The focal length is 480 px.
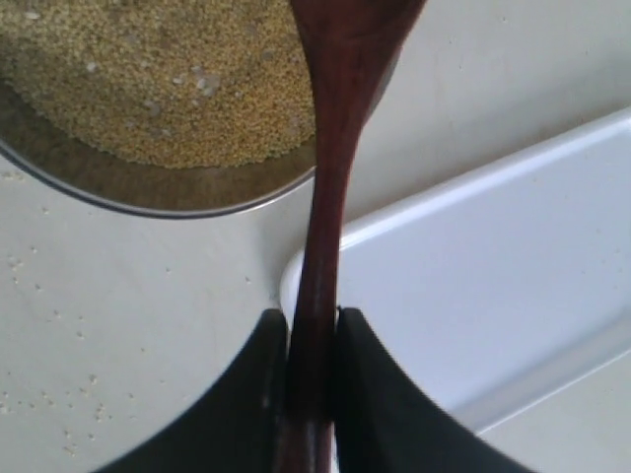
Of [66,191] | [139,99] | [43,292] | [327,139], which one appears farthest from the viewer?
[43,292]

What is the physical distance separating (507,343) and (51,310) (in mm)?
279

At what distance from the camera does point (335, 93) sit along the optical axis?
0.110 m

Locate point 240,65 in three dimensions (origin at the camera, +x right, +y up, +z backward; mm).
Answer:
(-26, 53, -172)

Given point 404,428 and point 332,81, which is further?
point 332,81

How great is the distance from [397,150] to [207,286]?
120 mm

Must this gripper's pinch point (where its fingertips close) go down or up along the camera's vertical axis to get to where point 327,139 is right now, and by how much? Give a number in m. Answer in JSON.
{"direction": "up", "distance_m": 0.049}

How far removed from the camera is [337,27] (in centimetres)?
11.0

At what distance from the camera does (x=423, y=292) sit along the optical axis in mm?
292

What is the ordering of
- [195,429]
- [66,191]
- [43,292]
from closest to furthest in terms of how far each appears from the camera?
[195,429], [66,191], [43,292]

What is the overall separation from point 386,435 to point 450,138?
0.713ft

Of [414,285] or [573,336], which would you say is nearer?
[414,285]

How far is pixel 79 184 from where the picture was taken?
0.146m

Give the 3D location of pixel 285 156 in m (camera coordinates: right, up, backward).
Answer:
(-0.010, 0.022, -0.179)

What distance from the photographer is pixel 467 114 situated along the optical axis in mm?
262

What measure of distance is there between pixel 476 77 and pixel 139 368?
0.749 feet

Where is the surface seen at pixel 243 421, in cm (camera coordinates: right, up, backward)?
(-1.0, -3.0, -7.1)

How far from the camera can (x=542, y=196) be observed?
0.983ft

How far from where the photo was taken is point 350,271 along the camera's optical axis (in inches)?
10.56

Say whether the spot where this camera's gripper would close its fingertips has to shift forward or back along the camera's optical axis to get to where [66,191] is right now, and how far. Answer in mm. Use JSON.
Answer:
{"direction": "forward", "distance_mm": 22}

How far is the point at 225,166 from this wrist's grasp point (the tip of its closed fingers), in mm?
87

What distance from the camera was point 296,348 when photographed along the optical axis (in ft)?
0.340

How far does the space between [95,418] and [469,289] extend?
223 mm

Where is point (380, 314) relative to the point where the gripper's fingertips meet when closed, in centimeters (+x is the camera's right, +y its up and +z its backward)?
(4.0, -2.6, -16.6)

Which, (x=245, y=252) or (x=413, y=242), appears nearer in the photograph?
(x=245, y=252)

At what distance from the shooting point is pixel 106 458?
0.844 ft

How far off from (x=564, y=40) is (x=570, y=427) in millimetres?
308
